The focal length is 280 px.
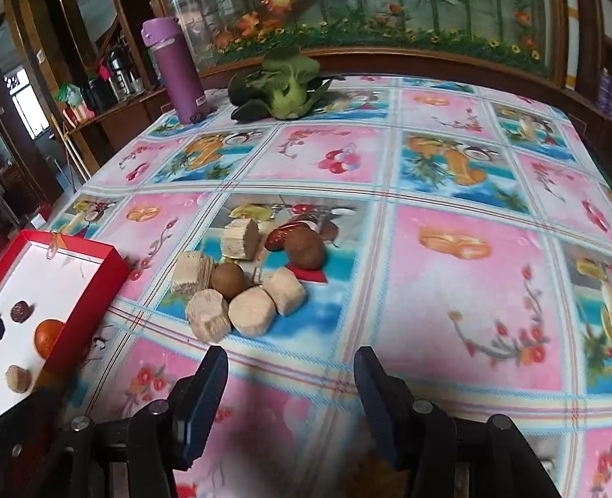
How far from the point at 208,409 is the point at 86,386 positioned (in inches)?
5.40

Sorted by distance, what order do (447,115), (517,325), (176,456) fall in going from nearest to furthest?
(176,456), (517,325), (447,115)

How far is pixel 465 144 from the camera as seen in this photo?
0.891ft

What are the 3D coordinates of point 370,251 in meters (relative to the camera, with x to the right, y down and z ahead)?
(0.042, 0.001, 0.182)

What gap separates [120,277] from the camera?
195 millimetres

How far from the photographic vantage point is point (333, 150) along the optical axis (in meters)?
0.282

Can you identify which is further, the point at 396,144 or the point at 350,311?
the point at 396,144

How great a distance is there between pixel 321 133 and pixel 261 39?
1106 mm

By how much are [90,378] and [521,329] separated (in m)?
0.282

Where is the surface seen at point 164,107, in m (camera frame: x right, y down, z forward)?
(-0.724, -0.766, 1.221)

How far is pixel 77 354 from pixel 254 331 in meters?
0.144

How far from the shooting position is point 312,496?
89 mm

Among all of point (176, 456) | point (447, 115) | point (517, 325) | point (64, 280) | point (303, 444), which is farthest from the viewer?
point (447, 115)

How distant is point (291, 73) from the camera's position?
0.324 metres

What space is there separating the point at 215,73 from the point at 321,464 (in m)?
1.462

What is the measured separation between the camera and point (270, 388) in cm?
13.0

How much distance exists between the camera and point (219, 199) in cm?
24.9

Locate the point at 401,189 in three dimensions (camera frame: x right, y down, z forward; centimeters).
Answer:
(7.9, -5.0, 22.3)

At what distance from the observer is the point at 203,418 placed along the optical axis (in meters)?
0.075

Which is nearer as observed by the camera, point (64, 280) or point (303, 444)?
point (303, 444)

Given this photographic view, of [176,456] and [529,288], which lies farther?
[529,288]

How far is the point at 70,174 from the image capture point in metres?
1.628

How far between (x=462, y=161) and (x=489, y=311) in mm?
174
